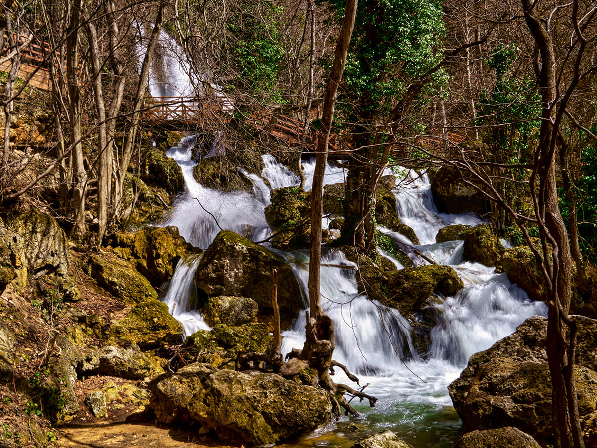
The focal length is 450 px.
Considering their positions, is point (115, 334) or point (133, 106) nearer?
point (115, 334)

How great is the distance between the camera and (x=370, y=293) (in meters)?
10.3

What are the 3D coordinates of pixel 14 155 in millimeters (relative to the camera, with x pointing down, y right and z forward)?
(-1262, -5247, 8218)

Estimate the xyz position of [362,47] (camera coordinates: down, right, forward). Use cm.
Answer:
(-422, 154, 1080)

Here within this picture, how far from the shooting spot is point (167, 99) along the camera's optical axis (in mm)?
24260

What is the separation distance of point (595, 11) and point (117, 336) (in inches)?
284

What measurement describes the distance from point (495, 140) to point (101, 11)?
10554 mm

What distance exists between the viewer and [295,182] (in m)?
17.4

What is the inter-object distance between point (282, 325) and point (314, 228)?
13.7 feet

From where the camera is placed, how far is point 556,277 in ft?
8.82

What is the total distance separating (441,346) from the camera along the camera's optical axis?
30.3 ft

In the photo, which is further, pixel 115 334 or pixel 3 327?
pixel 115 334

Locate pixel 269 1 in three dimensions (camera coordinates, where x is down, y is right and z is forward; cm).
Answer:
(-620, -81, 1254)

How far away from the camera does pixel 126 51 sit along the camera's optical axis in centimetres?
1202

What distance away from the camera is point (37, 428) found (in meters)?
4.38

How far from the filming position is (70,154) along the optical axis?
28.2 feet

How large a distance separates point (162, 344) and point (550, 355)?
20.8ft

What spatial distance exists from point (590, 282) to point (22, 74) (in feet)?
54.9

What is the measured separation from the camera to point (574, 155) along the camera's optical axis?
9.84 meters

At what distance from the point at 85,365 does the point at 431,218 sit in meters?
13.2

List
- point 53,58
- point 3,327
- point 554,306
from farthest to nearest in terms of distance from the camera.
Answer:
point 53,58, point 3,327, point 554,306

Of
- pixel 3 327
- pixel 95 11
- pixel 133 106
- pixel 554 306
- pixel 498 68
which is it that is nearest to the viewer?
pixel 554 306
